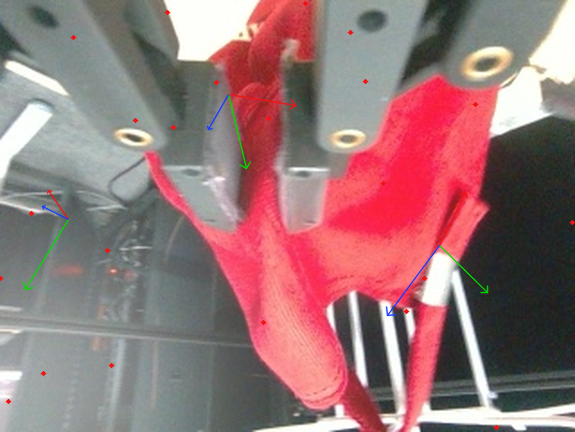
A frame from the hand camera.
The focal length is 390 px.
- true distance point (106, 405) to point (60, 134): 1.2 metres
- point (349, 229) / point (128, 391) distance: 2.0 metres
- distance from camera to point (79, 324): 1.0 metres
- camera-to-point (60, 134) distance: 1.5 metres
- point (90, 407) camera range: 1.8 metres
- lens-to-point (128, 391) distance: 1.8 metres
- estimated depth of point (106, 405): 1.8 metres
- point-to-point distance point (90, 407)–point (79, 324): 1.0 metres
